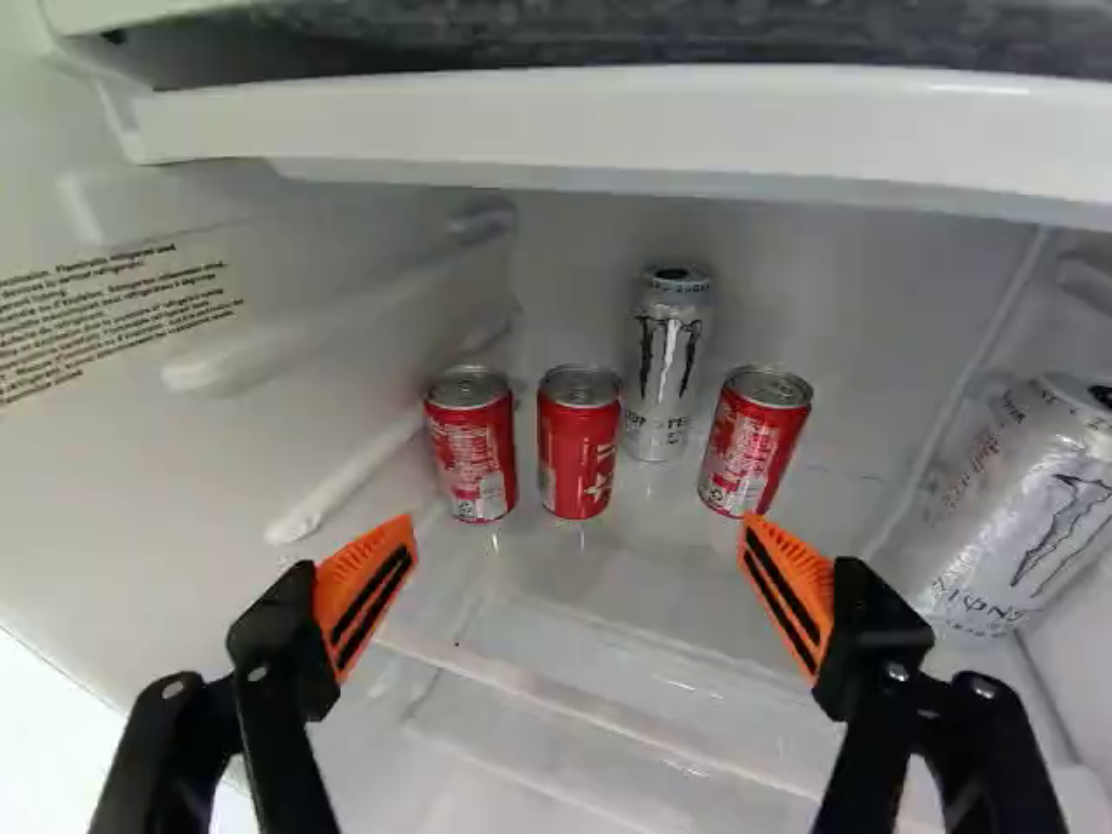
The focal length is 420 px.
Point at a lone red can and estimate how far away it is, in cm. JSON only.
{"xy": [753, 447], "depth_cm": 27.4}
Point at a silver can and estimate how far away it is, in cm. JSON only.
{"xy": [664, 365], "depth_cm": 30.8}
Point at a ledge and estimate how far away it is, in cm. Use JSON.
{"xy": [575, 129], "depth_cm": 8.2}
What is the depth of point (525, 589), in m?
0.45
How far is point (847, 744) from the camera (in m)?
0.09
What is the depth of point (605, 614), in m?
0.43
